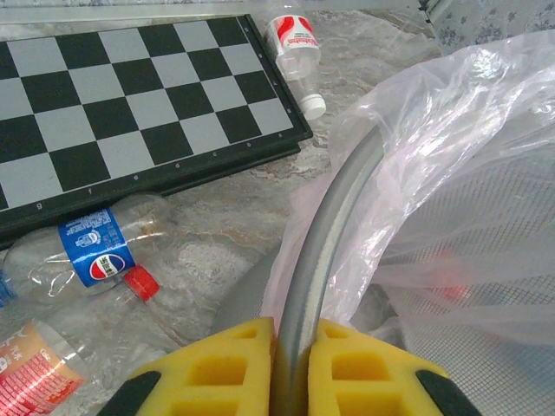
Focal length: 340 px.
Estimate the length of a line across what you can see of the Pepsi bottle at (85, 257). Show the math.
Real size ≈ 6.4 cm
Opposite edges: (72, 221), (98, 291)
Size in pixels = √((98 - 72)² + (291 - 221)²) = 75 px
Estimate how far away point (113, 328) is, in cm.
30.3
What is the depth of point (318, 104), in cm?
40.9
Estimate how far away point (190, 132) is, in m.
0.345
